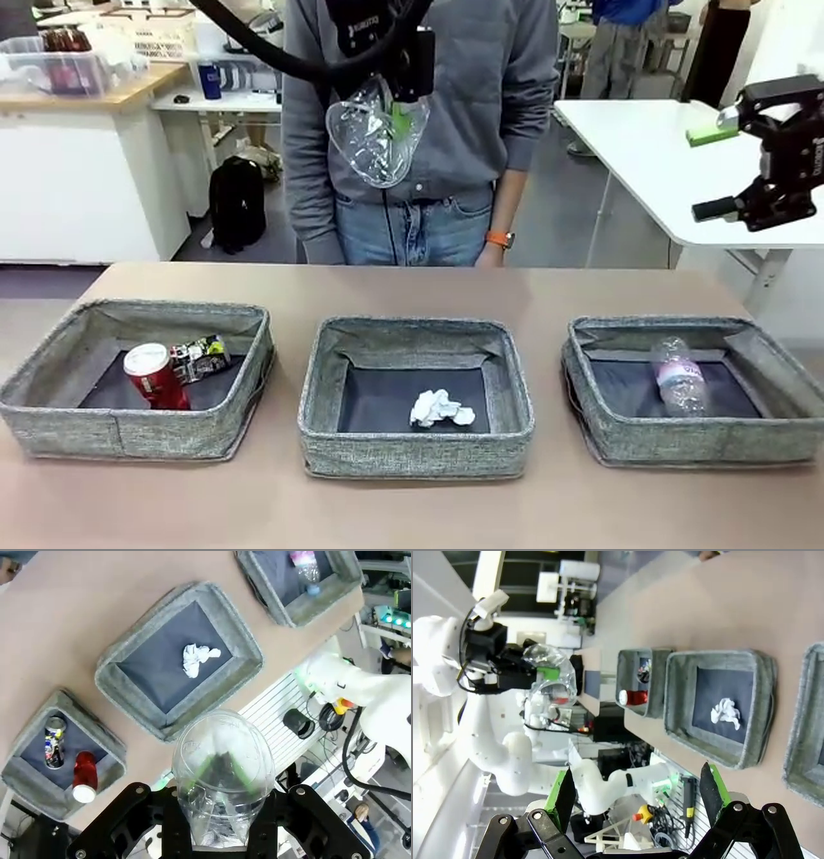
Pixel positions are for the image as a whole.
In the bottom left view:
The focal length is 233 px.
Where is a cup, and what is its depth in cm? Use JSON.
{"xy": [221, 737], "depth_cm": 11.4}
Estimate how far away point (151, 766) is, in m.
0.588
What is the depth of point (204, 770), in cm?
10.4
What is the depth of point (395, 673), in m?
2.219
